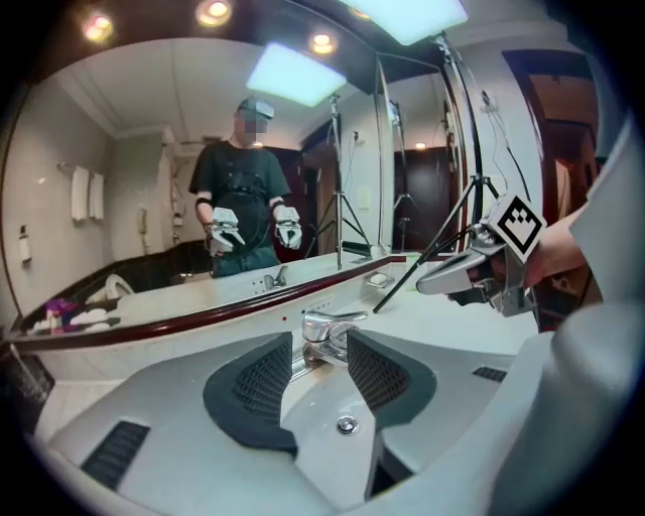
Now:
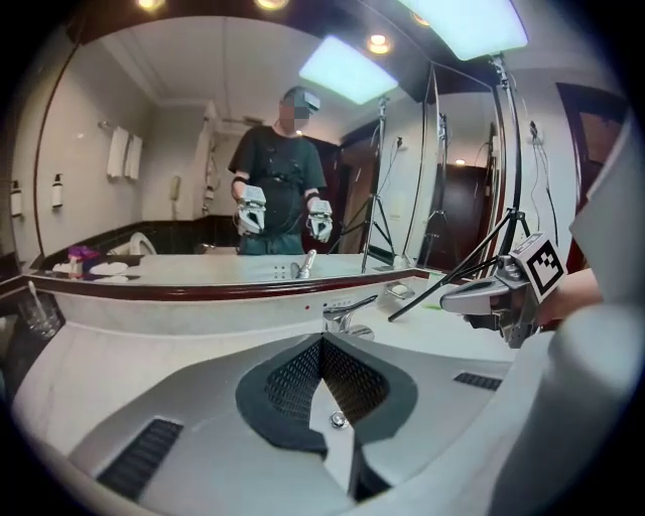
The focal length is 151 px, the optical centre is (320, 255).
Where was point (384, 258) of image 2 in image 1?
[360, 251]
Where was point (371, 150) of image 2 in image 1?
[330, 149]
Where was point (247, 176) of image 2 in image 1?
[209, 196]
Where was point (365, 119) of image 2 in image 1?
[320, 120]
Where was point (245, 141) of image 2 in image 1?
[202, 160]
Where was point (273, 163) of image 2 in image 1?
[233, 177]
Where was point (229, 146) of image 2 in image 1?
[188, 168]
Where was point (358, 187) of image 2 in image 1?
[325, 188]
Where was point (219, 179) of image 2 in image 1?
[185, 204]
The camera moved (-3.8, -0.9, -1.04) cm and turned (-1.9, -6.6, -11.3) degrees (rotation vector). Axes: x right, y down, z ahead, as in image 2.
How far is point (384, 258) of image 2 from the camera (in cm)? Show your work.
Match in image 1: (360, 251)
Lens distortion: small
Corrected for the turn = (360, 251) rotated by (1.9, 6.6, 11.3) degrees = (380, 256)
Disparity in x = 380 − 384 = -4 px, too small to triangulate
Depth ≈ 104.5 cm
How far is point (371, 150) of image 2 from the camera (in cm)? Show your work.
Match in image 1: (330, 149)
Lens distortion: too large to triangulate
Depth ≈ 137.3 cm
